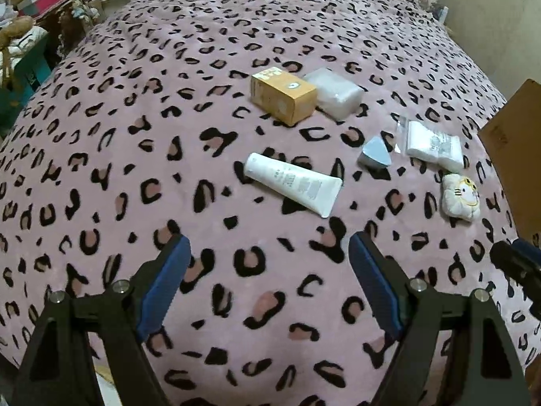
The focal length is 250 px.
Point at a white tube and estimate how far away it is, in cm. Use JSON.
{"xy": [293, 183], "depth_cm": 25.9}
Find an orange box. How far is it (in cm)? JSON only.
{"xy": [283, 97], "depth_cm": 29.9}
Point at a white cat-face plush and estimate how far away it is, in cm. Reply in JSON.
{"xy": [461, 196], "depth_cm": 25.2}
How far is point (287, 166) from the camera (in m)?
0.27
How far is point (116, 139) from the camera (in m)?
0.29
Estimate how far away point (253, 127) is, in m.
0.32
